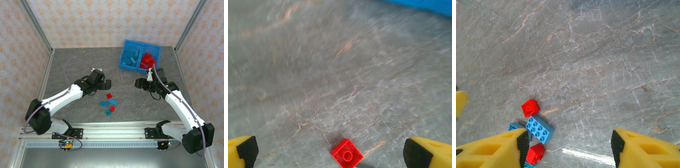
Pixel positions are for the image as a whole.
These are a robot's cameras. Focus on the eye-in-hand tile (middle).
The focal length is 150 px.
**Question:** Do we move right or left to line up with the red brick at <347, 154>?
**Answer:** The red brick at <347, 154>? right.

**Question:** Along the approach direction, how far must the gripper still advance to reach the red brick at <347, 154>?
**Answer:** It's 8.0 centimetres.

